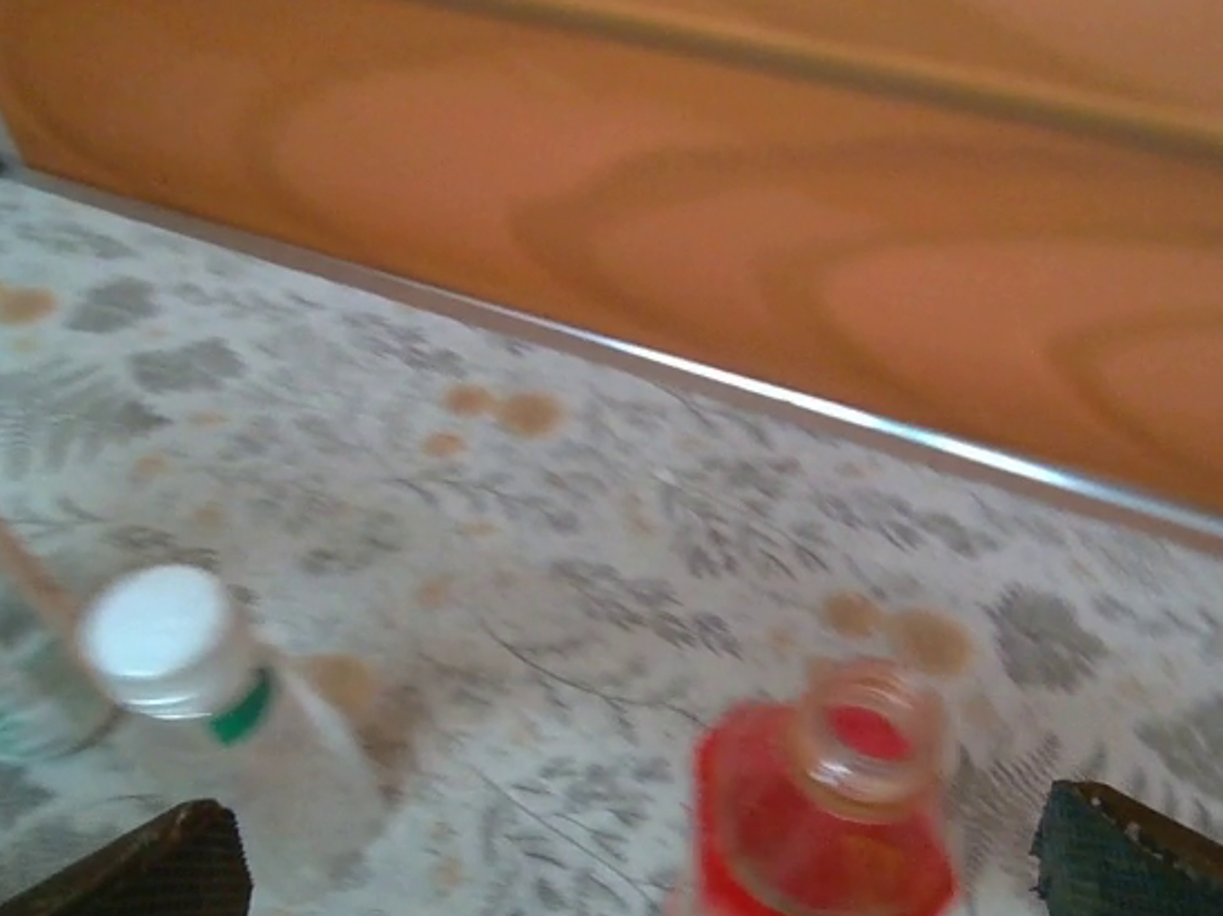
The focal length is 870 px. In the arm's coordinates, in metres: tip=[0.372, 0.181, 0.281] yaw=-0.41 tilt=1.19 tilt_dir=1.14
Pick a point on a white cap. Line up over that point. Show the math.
White cap: pixel (161, 627)
Spot straight below the gripper: below the image
Error right in the image ≈ -0.128 m
Error up in the image ≈ 0.101 m
Image right, in the arm's axes = (cos(yaw), sin(yaw)) = (cos(-0.41), sin(-0.41)) = (0.917, -0.399)
Image up, in the arm's axes = (-sin(yaw), cos(yaw)) = (0.399, 0.917)
Move = error right × image right + error up × image up = -0.128 × (0.917, -0.399) + 0.101 × (0.399, 0.917) = (-0.077, 0.144) m
New position = tip + move = (0.372, 0.181) + (-0.077, 0.144) = (0.295, 0.325) m
Length of the move = √((-0.077)² + 0.144²) = 0.163 m
Lined up to begin with (within 0.02 m)? 0.163 ≥ 0.02, so no
